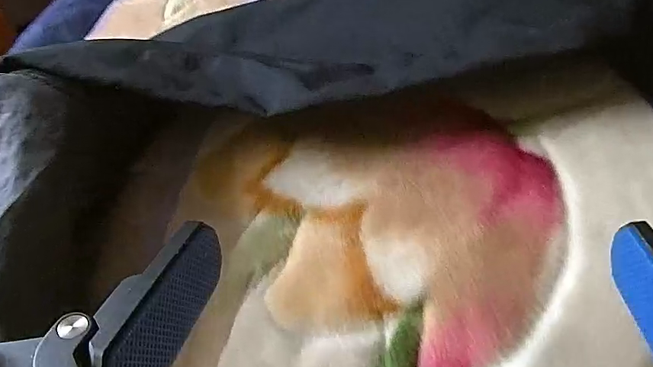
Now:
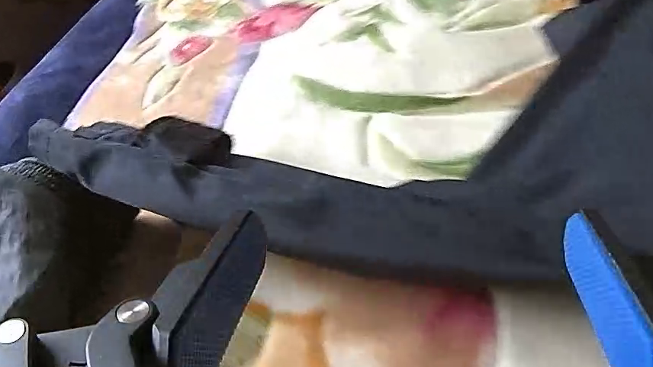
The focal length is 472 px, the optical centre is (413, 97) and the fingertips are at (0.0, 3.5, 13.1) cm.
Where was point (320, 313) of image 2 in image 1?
[359, 204]
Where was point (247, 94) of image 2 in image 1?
out of view
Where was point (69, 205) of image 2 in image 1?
[73, 103]
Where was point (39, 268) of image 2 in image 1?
[37, 168]
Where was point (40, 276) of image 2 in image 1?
[37, 176]
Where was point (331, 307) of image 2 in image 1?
[371, 197]
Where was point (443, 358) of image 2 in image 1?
[505, 252]
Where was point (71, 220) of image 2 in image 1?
[74, 118]
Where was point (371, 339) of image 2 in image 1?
[419, 231]
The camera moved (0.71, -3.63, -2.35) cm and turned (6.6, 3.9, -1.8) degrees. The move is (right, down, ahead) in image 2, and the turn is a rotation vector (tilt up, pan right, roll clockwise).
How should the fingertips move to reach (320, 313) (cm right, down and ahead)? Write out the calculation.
Same point in image 1: (359, 204)
Lens distortion: too large to triangulate
Depth ≈ 19.3 cm
Right of the camera ≈ -4.1 cm
Down from the camera ≈ 9.6 cm
From the fingertips = (right, down, depth) − fingertips = (-4.1, 9.6, 19.3) − (0.0, 3.5, 13.1) = (-4.1, 6.1, 6.2) cm
If I closed now, would that point be between the fingertips? no
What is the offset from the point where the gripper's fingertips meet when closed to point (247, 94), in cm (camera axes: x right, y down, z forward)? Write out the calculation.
Same point in image 1: out of view, so can't triangulate
Depth ≈ 32.7 cm
Right of the camera ≈ -12.0 cm
Down from the camera ≈ -0.2 cm
From the fingertips = (right, down, depth) − fingertips = (-12.0, -0.2, 32.7) − (0.0, 3.5, 13.1) = (-12.0, -3.7, 19.6) cm
If I closed now, would that point be between the fingertips? no
